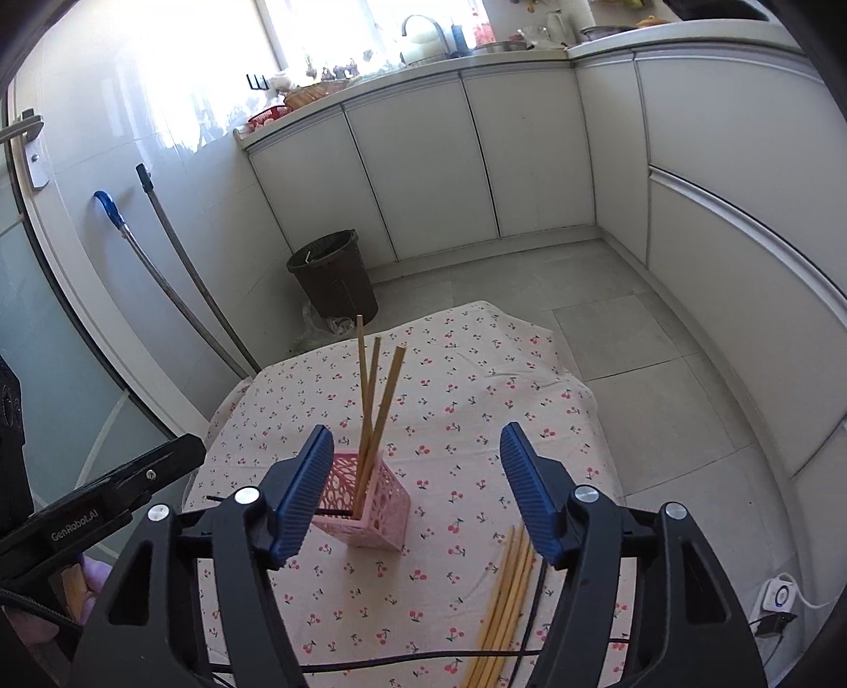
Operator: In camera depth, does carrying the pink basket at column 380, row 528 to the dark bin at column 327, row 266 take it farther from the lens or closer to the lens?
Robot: Farther
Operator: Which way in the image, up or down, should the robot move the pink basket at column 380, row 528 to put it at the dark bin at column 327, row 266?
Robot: Up
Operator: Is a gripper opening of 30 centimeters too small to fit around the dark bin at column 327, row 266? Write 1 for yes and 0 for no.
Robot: 0
